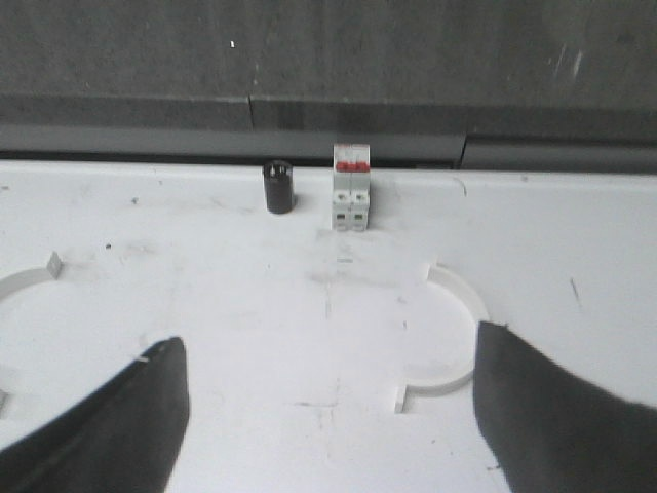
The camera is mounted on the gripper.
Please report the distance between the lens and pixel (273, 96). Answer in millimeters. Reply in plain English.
Roughly 498 mm.
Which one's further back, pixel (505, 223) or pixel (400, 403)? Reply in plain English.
Looks like pixel (505, 223).
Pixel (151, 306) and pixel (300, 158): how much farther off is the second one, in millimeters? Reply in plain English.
My estimate is 120 mm.
